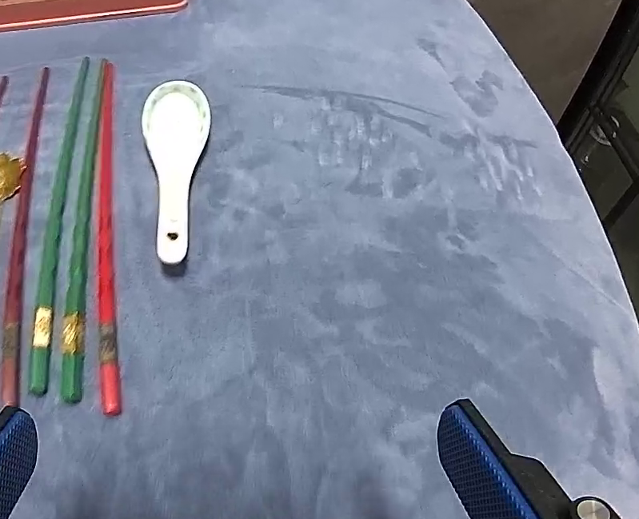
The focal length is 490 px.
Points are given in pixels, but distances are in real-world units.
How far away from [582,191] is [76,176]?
0.334 m

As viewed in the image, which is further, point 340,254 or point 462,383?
point 340,254

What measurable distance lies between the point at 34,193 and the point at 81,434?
136 mm

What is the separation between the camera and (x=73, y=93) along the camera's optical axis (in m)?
0.282

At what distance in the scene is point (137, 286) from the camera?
8.47 inches

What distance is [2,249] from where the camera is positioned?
0.210 meters

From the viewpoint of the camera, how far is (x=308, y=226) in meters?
0.253

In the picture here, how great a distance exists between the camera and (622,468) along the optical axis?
0.683 ft

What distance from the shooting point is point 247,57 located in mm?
329

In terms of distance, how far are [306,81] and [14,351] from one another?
0.812 feet

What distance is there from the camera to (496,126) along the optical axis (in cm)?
34.1

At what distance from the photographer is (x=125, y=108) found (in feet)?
0.919

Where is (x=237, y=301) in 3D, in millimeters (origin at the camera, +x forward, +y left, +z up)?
(221, 37, -19)

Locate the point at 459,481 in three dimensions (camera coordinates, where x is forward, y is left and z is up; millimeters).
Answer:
(103, -34, -50)

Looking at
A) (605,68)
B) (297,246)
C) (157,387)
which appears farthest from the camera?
(605,68)

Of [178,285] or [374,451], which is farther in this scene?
[178,285]

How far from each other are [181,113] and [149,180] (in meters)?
0.044

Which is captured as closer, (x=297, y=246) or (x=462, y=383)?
(x=462, y=383)

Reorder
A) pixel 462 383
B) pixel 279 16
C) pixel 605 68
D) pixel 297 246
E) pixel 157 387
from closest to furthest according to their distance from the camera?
pixel 157 387 → pixel 462 383 → pixel 297 246 → pixel 279 16 → pixel 605 68

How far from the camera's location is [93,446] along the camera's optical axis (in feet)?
0.561

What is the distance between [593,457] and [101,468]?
23.0 centimetres

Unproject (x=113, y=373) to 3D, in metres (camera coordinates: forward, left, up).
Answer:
(0.186, 0.083, -0.047)

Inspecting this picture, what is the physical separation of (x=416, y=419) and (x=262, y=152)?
166 mm
